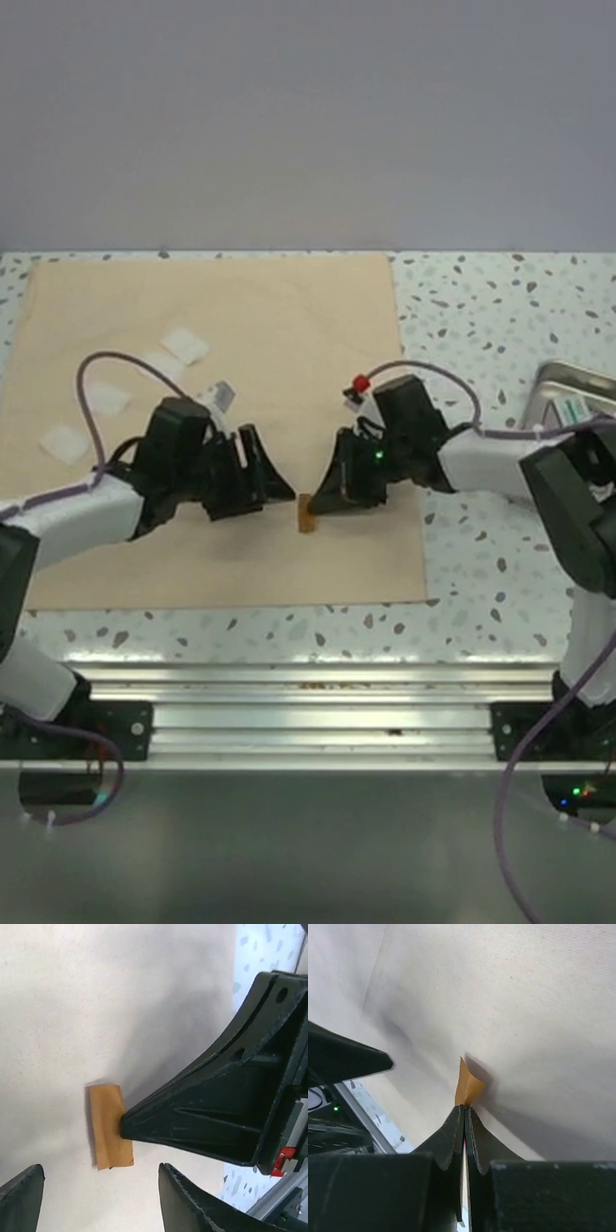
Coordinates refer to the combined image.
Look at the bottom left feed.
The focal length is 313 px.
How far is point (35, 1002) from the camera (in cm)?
15.3
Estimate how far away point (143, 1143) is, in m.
0.23
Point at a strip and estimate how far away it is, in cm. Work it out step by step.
Pixel: (109, 1126)
Opposite edges: (101, 1084), (115, 1167)
Size in the image = √((115 − 101)² + (1167 − 1084)²) = 84 px
Physical size ≈ 5.6 cm
Distance = focal length × physical size / size in the image = 313 × 5.6 / 84 = 20.9 cm
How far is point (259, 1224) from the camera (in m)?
0.08
